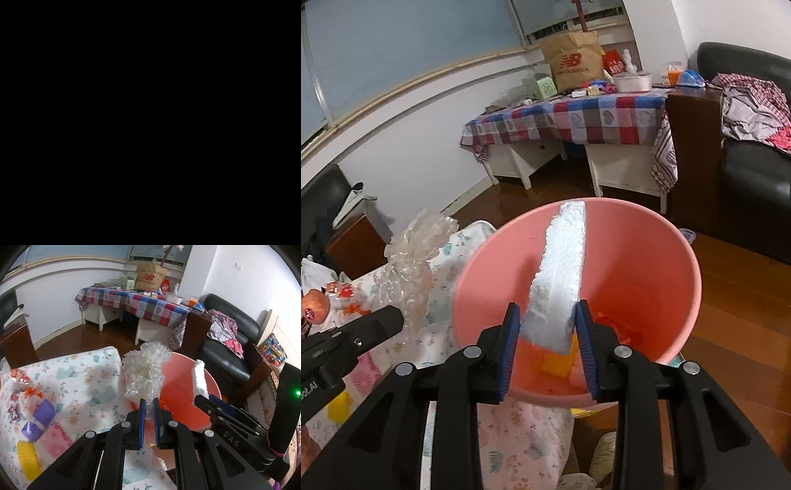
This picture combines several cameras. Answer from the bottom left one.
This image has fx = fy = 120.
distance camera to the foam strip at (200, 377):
19.6 centimeters
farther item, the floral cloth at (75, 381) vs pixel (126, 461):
the floral cloth at (75, 381)
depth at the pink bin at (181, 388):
37.8 centimeters
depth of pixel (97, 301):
101.6 centimeters
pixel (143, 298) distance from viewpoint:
84.0 centimeters
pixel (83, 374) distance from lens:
24.7 centimeters
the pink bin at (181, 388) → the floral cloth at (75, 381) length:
31.6 centimeters
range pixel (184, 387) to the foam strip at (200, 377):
17.9 centimeters
